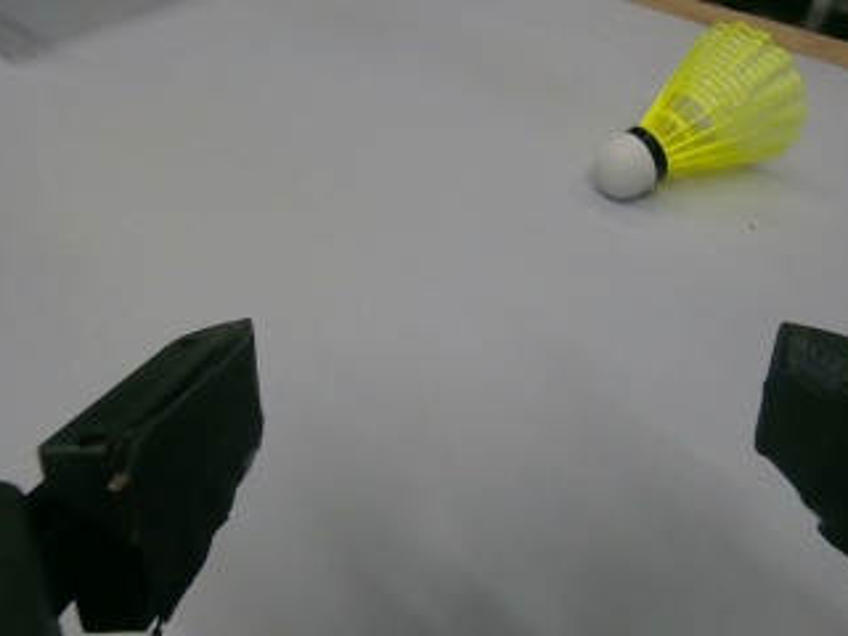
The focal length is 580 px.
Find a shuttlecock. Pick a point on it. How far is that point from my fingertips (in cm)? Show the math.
Where the fingertips would meet: at (494, 361), depth: about 11.2 cm
Shuttlecock: at (708, 115), depth: about 23.9 cm
Forward = object depth - fingertip depth = 23.9 - 11.2 = 12.7 cm
Right of the fingertips: about 10.0 cm
Down from the fingertips: about -9.3 cm
Straight-line distance = sqrt(forward^2 + right^2 + down^2) = sqrt(12.7^2 + 10.0^2 + (-9.3)^2) = 18.6 cm
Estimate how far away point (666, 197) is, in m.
0.258
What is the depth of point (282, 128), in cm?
29.1
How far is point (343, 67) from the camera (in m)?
0.335
